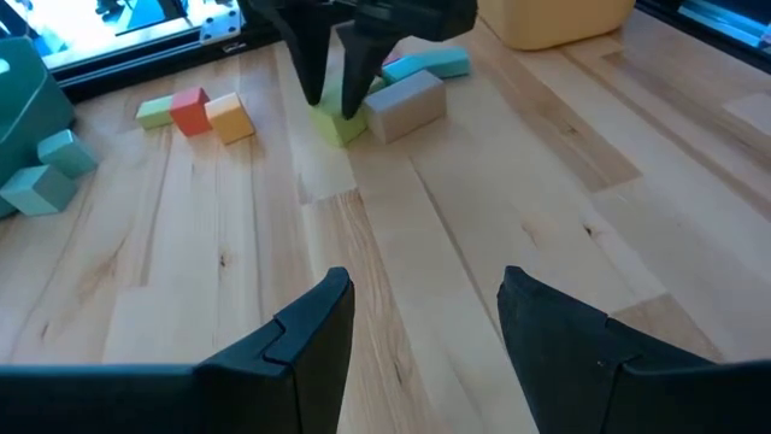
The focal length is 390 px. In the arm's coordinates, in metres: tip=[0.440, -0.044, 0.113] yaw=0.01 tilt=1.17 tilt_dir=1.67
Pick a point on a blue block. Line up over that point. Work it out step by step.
Blue block: pixel (446, 62)
Going straight down, the gripper lands at: (456, 418)
Offset right in the image ≈ 0.031 m (measured in the arm's xy plane; from this camera angle, the point appears left of the landing spot)
Offset up in the image ≈ 0.288 m
Image right, in the arm's axes = (cos(yaw), sin(yaw)) = (cos(0.01), sin(0.01)) = (1.000, 0.010)
Image up, in the arm's axes = (-sin(yaw), cos(yaw)) = (-0.010, 1.000)
Move = offset right * image right + offset up * image up = 0.031 * (1.000, 0.010) + 0.288 * (-0.010, 1.000) = (0.028, 0.288) m
New position = tip + move = (0.440, -0.044) + (0.028, 0.288) = (0.468, 0.244) m
Distance to move = sqrt(0.028^2 + 0.288^2) = 0.289 m
Already lined up (within 0.02 m)? 0.289 >= 0.02, so no
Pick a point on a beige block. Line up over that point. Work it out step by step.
Beige block: pixel (407, 104)
Going straight down, the gripper lands at: (456, 418)
Offset right in the image ≈ -0.006 m
Offset up in the image ≈ 0.213 m
Image right, in the arm's axes = (cos(yaw), sin(yaw)) = (cos(0.01), sin(0.01)) = (1.000, 0.010)
Image up, in the arm's axes = (-sin(yaw), cos(yaw)) = (-0.010, 1.000)
Move = offset right * image right + offset up * image up = -0.006 * (1.000, 0.010) + 0.213 * (-0.010, 1.000) = (-0.008, 0.213) m
New position = tip + move = (0.440, -0.044) + (-0.008, 0.213) = (0.432, 0.169) m
Distance to move = sqrt((-0.008)^2 + 0.213^2) = 0.213 m
Already lined up (within 0.02 m)? 0.213 >= 0.02, so no
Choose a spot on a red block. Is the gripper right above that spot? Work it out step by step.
Red block: pixel (188, 112)
Going straight down, the gripper lands at: (456, 418)
Offset right in the image ≈ -0.207 m
Offset up in the image ≈ 0.261 m
Image right, in the arm's axes = (cos(yaw), sin(yaw)) = (cos(0.01), sin(0.01)) = (1.000, 0.010)
Image up, in the arm's axes = (-sin(yaw), cos(yaw)) = (-0.010, 1.000)
Move = offset right * image right + offset up * image up = -0.207 * (1.000, 0.010) + 0.261 * (-0.010, 1.000) = (-0.210, 0.259) m
New position = tip + move = (0.440, -0.044) + (-0.210, 0.259) = (0.230, 0.215) m
Distance to move = sqrt((-0.210)^2 + 0.259^2) = 0.333 m
Lined up (within 0.02 m)? 0.333 >= 0.02, so no
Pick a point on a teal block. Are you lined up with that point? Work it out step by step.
Teal block: pixel (39, 191)
Going straight down, the gripper lands at: (456, 418)
Offset right in the image ≈ -0.310 m
Offset up in the image ≈ 0.178 m
Image right, in the arm's axes = (cos(yaw), sin(yaw)) = (cos(0.01), sin(0.01)) = (1.000, 0.010)
Image up, in the arm's axes = (-sin(yaw), cos(yaw)) = (-0.010, 1.000)
Move = offset right * image right + offset up * image up = -0.310 * (1.000, 0.010) + 0.178 * (-0.010, 1.000) = (-0.312, 0.175) m
New position = tip + move = (0.440, -0.044) + (-0.312, 0.175) = (0.128, 0.131) m
Distance to move = sqrt((-0.312)^2 + 0.175^2) = 0.358 m
Lined up (within 0.02 m)? 0.358 >= 0.02, so no
